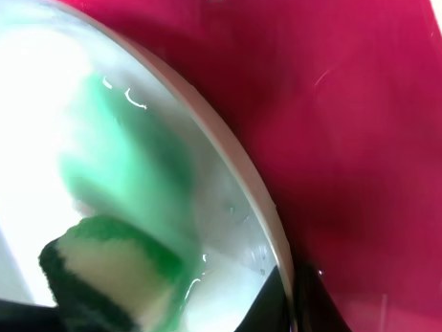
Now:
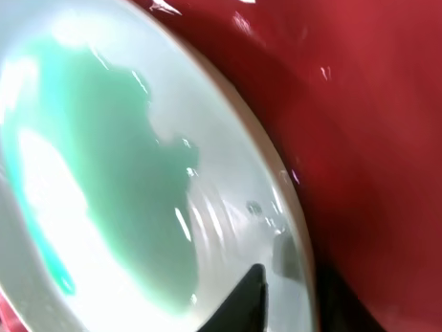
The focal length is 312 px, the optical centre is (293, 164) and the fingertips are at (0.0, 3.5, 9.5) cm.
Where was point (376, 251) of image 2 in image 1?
[347, 239]
